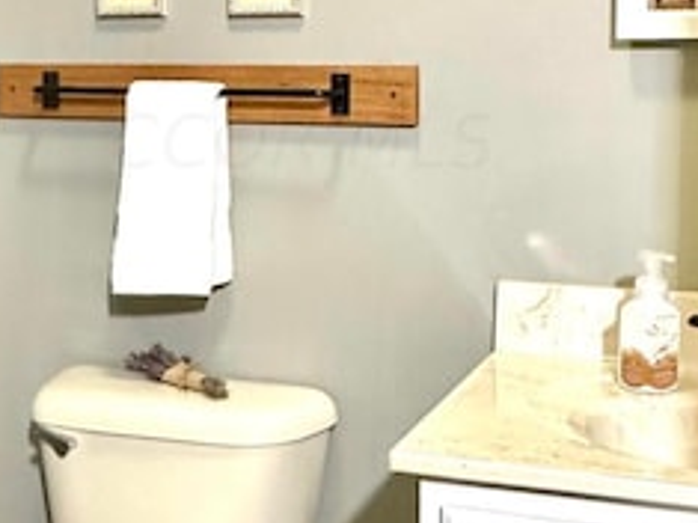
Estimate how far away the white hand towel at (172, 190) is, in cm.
189.7
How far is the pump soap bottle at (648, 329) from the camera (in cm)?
157.1
